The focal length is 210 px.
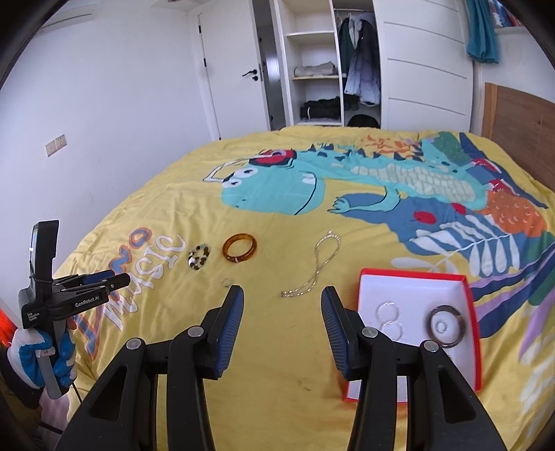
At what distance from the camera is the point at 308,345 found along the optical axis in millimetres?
277

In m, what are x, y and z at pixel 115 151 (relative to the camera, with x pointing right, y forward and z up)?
(-1.286, 1.182, 0.657)

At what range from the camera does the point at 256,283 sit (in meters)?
0.377

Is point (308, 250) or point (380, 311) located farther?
point (308, 250)

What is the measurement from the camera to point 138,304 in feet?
1.122

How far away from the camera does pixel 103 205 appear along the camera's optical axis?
3.850ft

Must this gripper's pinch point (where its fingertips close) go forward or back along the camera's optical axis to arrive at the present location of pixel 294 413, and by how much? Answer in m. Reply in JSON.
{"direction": "forward", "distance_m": 0.073}

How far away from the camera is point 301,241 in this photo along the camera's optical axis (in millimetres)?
439

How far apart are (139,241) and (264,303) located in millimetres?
417

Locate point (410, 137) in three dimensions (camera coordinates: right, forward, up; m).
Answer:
(0.669, 0.885, 0.521)

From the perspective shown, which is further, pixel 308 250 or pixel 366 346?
pixel 308 250

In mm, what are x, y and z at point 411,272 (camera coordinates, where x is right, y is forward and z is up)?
(210, 300, -58)

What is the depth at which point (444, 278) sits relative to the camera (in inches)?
11.15

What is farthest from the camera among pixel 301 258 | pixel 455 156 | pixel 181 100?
pixel 181 100

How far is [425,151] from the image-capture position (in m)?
0.747

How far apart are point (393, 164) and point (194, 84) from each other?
226.2cm

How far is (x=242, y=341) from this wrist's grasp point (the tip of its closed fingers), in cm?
21.3

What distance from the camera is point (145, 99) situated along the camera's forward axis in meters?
1.290

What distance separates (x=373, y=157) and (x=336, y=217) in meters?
0.419

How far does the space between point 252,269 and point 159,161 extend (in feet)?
5.927

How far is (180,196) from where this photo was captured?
663mm

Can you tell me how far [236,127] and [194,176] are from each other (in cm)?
150.2

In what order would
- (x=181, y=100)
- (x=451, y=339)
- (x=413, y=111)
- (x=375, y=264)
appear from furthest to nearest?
(x=181, y=100)
(x=413, y=111)
(x=375, y=264)
(x=451, y=339)

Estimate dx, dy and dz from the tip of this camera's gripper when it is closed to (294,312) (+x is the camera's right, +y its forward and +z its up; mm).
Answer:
(18, 196, -82)

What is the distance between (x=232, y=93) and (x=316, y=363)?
222.2 cm

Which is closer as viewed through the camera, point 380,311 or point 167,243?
point 380,311

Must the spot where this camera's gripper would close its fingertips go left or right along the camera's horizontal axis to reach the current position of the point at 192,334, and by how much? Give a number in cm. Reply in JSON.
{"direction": "left", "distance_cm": 3.5}
